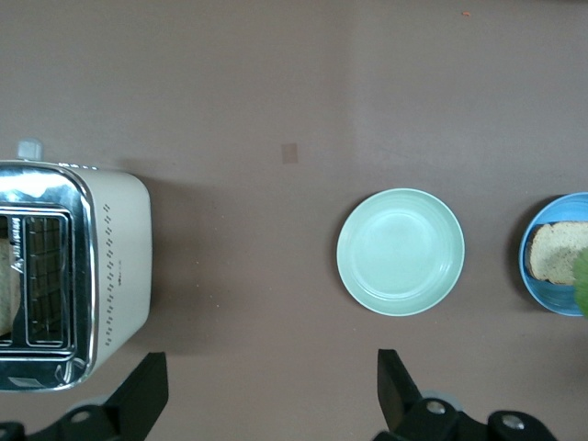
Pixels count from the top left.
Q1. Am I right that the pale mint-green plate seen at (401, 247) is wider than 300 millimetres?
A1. Nope

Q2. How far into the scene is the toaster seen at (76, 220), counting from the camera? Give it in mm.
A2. Approx. 366 millimetres

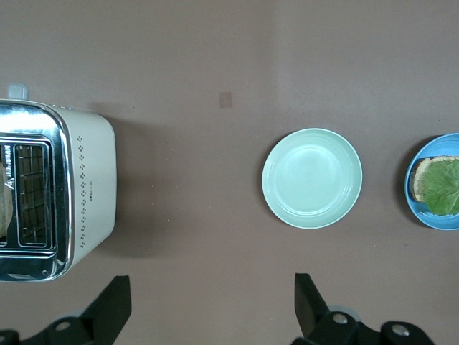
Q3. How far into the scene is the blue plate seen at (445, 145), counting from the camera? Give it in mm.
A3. Approx. 557 millimetres

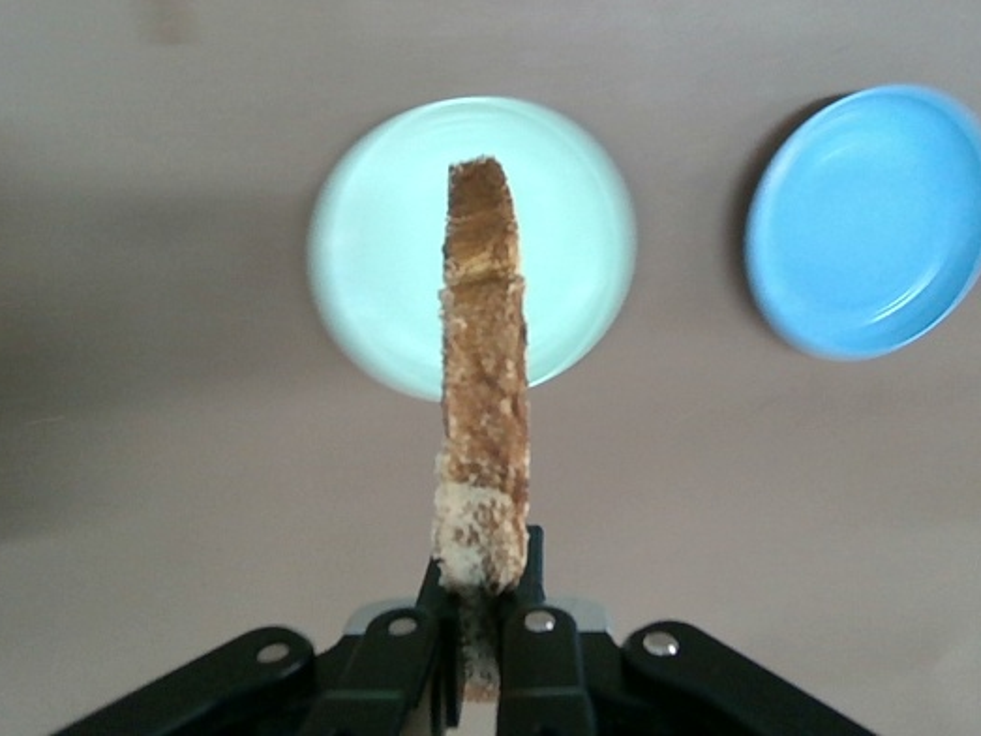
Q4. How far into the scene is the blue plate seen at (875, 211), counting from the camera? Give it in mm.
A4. Approx. 537 millimetres

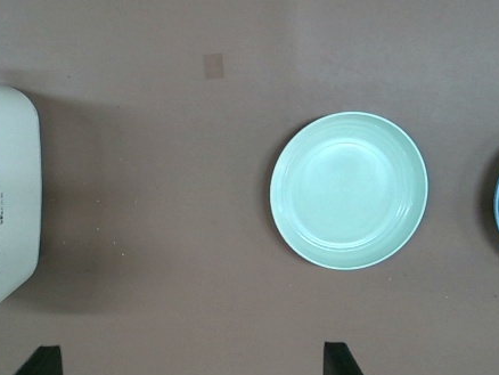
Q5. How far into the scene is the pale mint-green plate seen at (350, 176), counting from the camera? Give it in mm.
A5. Approx. 560 millimetres

